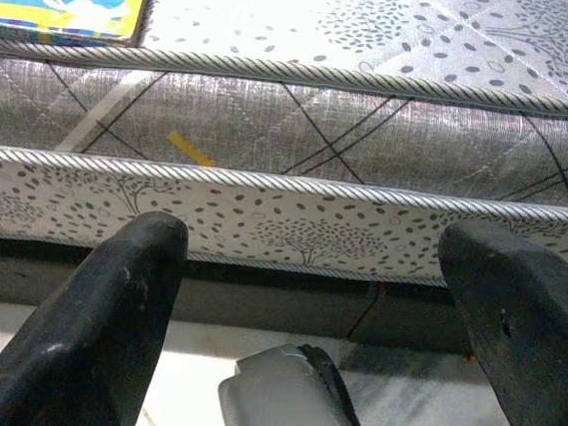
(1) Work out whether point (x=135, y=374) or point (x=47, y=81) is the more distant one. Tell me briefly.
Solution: Point (x=47, y=81), I'd say.
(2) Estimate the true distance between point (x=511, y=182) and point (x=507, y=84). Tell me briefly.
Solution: About 0.058 meters apart.
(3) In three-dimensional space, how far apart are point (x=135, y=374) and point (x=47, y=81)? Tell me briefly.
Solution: About 0.213 meters apart.
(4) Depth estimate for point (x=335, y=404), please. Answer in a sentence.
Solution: It's 0.218 meters away.
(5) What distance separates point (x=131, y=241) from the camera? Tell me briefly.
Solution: Roughly 0.077 meters from the viewpoint.
